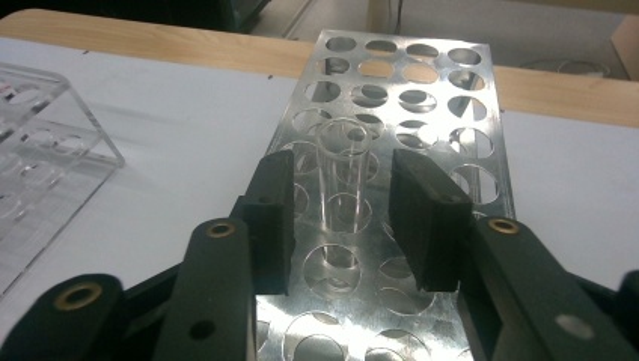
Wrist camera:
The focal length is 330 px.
1. Does the point at (353, 297) sit beyond the 4.9 cm mark from the camera?
A: Yes
B: No
A: Yes
2. Is it the point at (403, 140) or the point at (71, 107) that's farther from the camera?
A: the point at (403, 140)
B: the point at (71, 107)
B: the point at (71, 107)
3. Now find how far the point at (71, 107) is from the point at (279, 50).
A: 21 cm
B: 13 cm
C: 5 cm
D: 8 cm
A: 21 cm
4. What's the range from the camera to the point at (68, 250)?
A: 19 cm
B: 10 cm
A: 19 cm
5. Measured from the camera, is the point at (94, 68) farther than the point at (279, 50)?
A: Yes
B: No
B: No
6. please estimate depth for the point at (516, 122)
A: 115 cm
B: 26 cm
C: 55 cm
D: 12 cm
B: 26 cm
